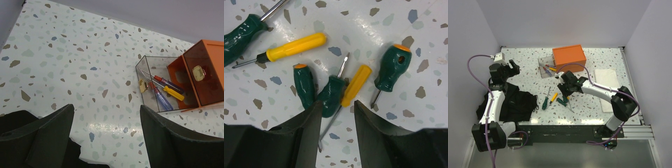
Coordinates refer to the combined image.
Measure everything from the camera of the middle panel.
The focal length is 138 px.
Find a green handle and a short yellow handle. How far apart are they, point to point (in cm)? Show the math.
Green handle: pixel (330, 96), depth ≈ 18.8 cm
Short yellow handle: pixel (356, 85), depth ≈ 18.9 cm
Offset in the image plane ≈ 3.8 cm
Depth offset = 18.9 - 18.8 = 0.1 cm
Distance = √(offset in the image plane² + depth offset²) = √(3.8² + 0.1²) = 3.8 cm
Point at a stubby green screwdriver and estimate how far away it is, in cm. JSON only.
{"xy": [304, 87], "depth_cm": 18.8}
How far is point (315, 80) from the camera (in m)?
0.210
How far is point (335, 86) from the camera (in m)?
0.186
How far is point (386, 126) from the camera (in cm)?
7.8
